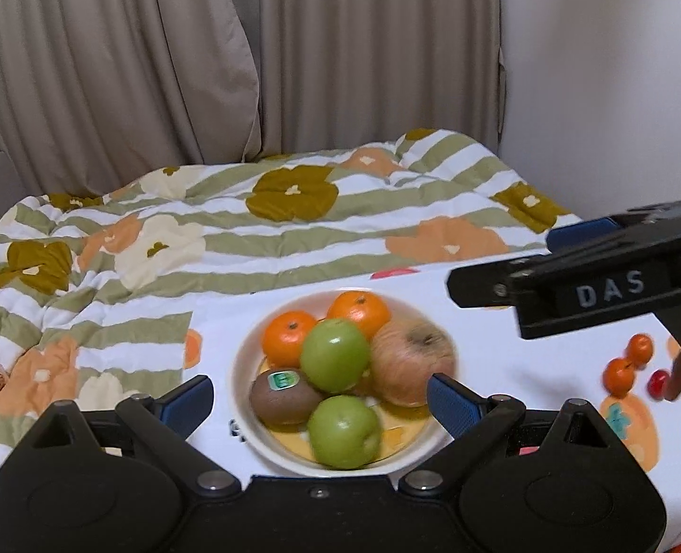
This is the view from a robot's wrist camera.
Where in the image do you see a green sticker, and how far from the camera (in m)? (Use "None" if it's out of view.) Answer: <283, 380>, 0.258 meters
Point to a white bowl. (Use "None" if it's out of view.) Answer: <250, 344>
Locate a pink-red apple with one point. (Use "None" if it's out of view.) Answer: <413, 361>
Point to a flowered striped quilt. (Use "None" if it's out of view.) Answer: <278, 221>
